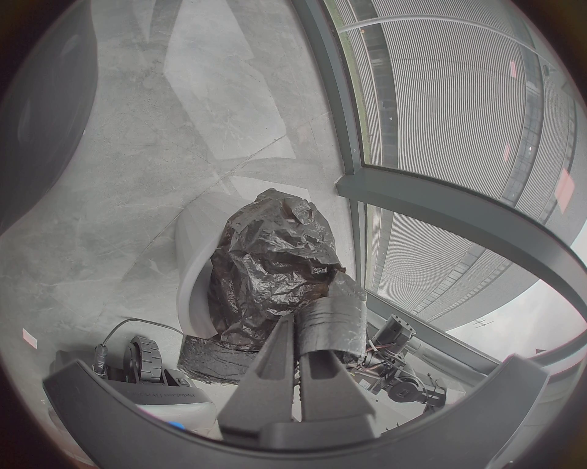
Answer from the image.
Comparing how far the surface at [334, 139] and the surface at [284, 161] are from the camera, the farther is the surface at [334, 139].
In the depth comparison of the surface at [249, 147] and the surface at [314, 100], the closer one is the surface at [249, 147].
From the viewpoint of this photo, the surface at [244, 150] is 0.325 meters away.
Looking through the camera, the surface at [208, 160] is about 0.282 meters away.
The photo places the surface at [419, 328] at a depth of 1.226 meters.
